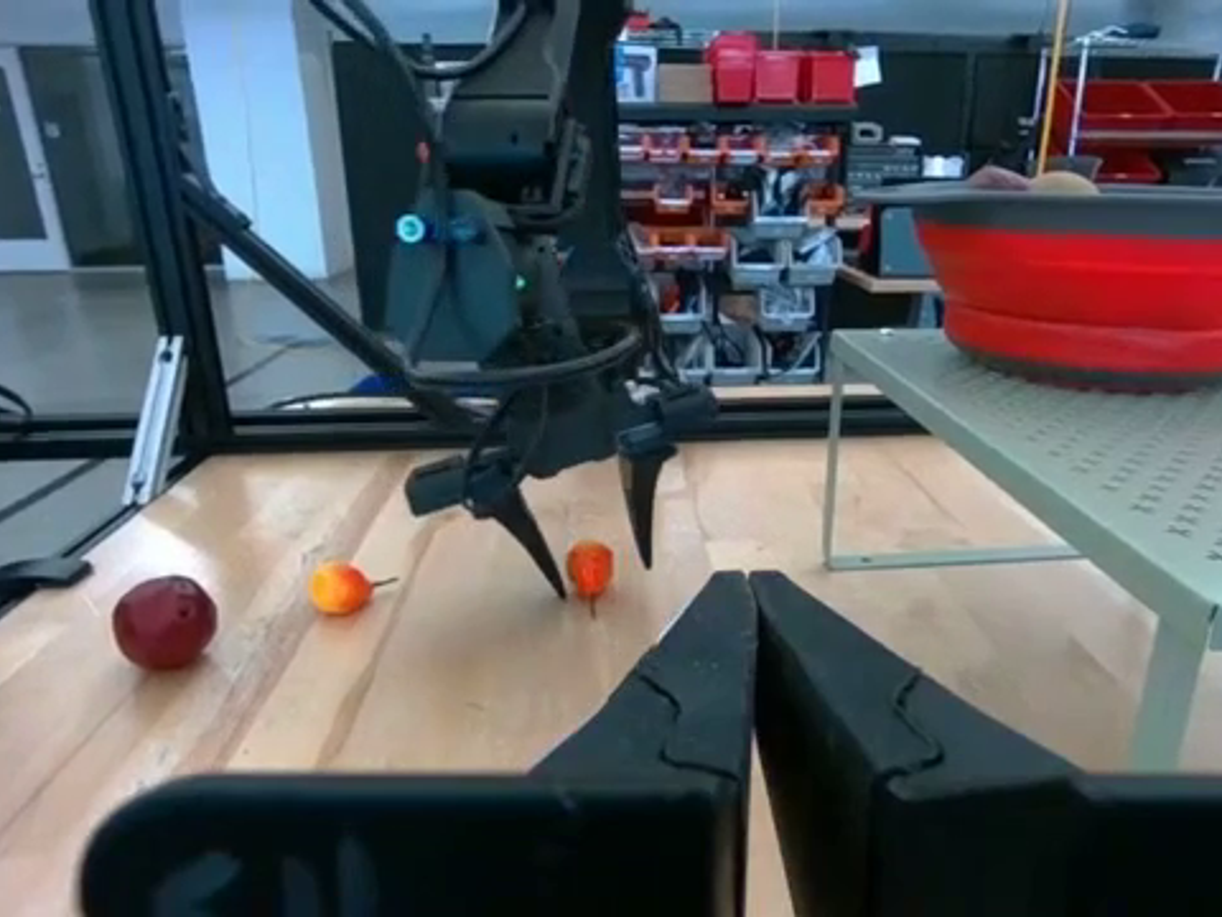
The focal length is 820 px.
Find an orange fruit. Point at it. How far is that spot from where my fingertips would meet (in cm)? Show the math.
Where the fingertips would meet: pixel (743, 602), depth ≈ 10.9 cm
Orange fruit: pixel (339, 587), depth ≈ 46.9 cm
Forward = object depth − fingertip depth = 46.9 − 10.9 = 36.0 cm
Right of the fingertips ≈ -19.7 cm
Down from the fingertips ≈ 5.3 cm
Straight-line distance = √(forward² + right² + down²) = √(36.0² + (-19.7)² + 5.3²) = 41.4 cm
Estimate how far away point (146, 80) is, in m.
0.628
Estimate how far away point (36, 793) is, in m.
0.343
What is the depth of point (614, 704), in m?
0.069
